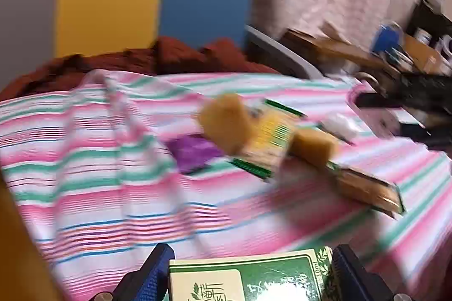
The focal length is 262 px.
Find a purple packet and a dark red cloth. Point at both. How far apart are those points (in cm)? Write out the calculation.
Purple packet: pixel (195, 151), depth ≈ 26.5 cm
Dark red cloth: pixel (157, 57), depth ≈ 64.3 cm
Gap in the image plane ≈ 36.7 cm
Depth gap = 64.3 − 26.5 = 37.8 cm
Straight-line distance = √(gap in the image plane² + depth gap²) = √(36.7² + 37.8²) = 52.7 cm
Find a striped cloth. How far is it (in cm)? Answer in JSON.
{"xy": [98, 185], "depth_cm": 22.2}
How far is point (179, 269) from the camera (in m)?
0.092
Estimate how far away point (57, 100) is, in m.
0.315
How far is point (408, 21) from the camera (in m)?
1.586
